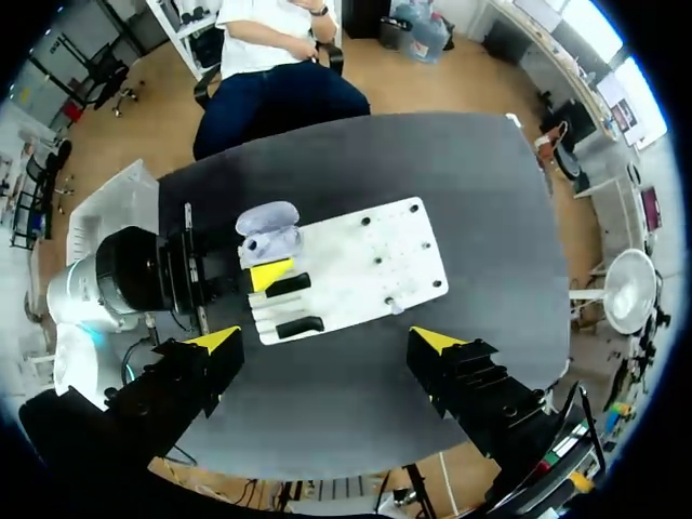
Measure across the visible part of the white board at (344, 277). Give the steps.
True span ≈ 15.9 cm
Edges: (328, 219), (357, 323)
Span in pixels = √((357 − 328)² + (323 − 219)²) = 108 px
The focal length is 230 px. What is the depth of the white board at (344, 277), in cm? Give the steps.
Depth = focal length × true span ÷ span in pixels = 230 × 15.9 ÷ 108 = 33.9 cm
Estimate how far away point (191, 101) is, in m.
1.259
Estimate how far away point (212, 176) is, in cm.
35.9
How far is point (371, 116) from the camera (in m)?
0.369
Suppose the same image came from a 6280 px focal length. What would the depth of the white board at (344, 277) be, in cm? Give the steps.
Depth = focal length × true span ÷ span in pixels = 6280 × 15.9 ÷ 108 = 924.6 cm
